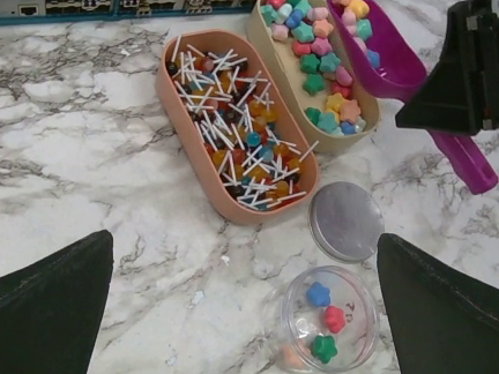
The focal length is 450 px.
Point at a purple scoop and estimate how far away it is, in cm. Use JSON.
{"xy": [401, 74], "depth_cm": 42.3}
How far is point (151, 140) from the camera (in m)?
0.42
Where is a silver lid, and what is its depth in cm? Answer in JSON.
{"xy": [347, 222], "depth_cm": 45.6}
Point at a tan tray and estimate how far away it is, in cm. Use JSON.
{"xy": [277, 54], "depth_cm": 45.9}
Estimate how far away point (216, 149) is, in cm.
41.1
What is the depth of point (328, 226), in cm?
44.6
